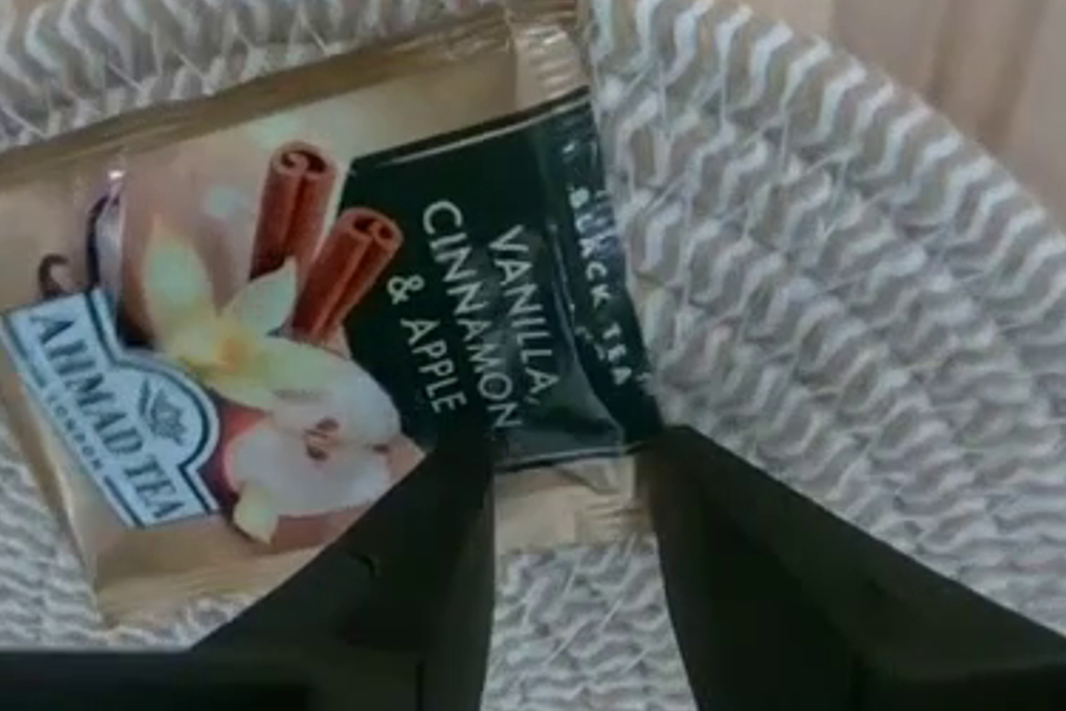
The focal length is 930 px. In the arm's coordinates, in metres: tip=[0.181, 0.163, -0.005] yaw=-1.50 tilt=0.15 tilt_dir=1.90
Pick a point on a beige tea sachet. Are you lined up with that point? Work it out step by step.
Beige tea sachet: pixel (314, 322)
Going straight down, the gripper lands at: (577, 457)
Gap right in the picture ~ -0.029 m
Gap up in the picture ~ 0.018 m
Picture right, in the arm's axes = (cos(yaw), sin(yaw)) = (cos(-1.50), sin(-1.50)) = (0.071, -0.997)
Picture up, in the arm's axes = (-sin(yaw), cos(yaw)) = (0.997, 0.071)
Move = gap right * picture right + gap up * picture up = -0.029 * (0.071, -0.997) + 0.018 * (0.997, 0.071) = (0.016, 0.030) m
Goal = tip + move = (0.181, 0.163) + (0.016, 0.030) = (0.197, 0.193) m
Distance to move = sqrt(0.016**2 + 0.030**2) = 0.034 m
Lined up (within 0.02 m)? 0.034 >= 0.02, so no
